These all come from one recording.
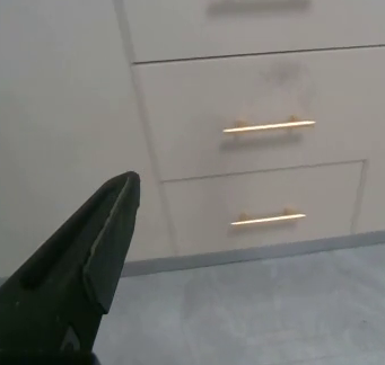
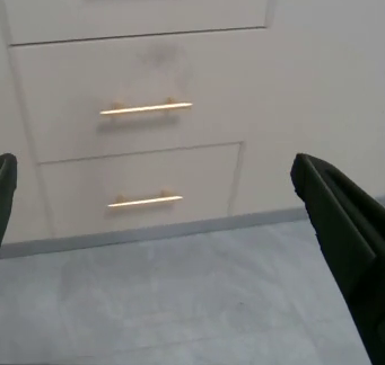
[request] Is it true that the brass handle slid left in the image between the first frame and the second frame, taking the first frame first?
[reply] yes
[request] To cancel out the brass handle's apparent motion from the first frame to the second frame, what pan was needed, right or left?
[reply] left
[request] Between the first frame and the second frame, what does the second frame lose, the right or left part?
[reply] left
